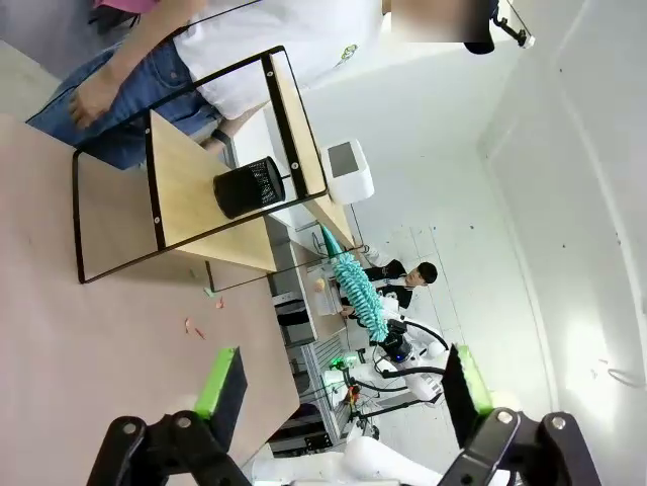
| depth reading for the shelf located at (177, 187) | 47 centimetres. |
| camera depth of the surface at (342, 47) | 74 centimetres. |
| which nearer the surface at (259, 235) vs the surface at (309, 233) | The surface at (259, 235). |
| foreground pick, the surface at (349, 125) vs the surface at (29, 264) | The surface at (29, 264). |
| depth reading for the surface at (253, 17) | 60 centimetres. |
